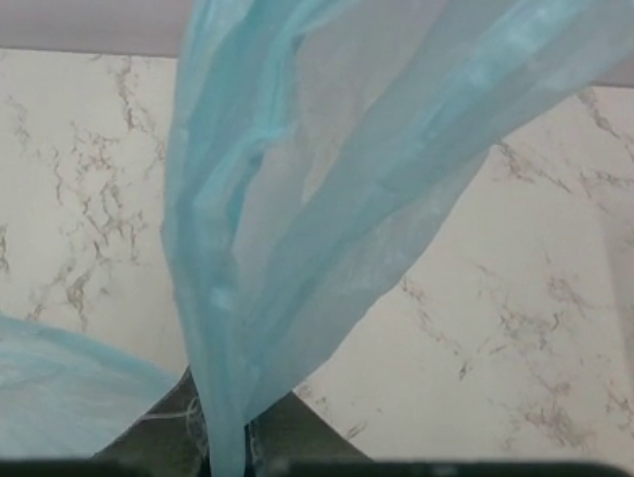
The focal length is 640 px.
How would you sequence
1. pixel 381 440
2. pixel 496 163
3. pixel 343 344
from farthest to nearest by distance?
pixel 496 163, pixel 343 344, pixel 381 440

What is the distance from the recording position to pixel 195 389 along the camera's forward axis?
0.102 metres

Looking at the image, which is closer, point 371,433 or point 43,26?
point 371,433

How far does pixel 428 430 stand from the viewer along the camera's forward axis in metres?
0.406

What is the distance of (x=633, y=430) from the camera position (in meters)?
0.413

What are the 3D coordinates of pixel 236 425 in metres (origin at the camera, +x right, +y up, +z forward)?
(-0.011, -0.026, 0.088)

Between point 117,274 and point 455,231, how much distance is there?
0.258m

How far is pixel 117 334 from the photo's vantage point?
0.433 meters

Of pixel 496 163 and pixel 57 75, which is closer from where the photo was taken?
pixel 496 163

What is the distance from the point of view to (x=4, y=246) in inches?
18.60

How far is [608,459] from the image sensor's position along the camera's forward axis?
40.1 centimetres

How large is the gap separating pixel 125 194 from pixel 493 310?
296mm

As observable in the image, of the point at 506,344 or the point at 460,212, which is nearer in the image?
the point at 506,344

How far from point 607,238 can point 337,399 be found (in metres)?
0.245

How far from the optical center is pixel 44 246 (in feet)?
1.556

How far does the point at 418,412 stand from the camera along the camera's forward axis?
41.2cm

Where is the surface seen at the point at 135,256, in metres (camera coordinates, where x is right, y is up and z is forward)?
(-0.138, -0.014, 0.473)

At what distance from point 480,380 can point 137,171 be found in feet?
1.026

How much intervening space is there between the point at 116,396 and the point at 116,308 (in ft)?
0.237

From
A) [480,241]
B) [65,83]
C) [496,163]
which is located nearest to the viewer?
[480,241]

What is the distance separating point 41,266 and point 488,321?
0.329 meters

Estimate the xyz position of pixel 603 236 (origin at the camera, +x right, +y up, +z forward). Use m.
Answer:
(0.214, 0.001, 0.504)

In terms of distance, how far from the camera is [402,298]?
46.3 centimetres
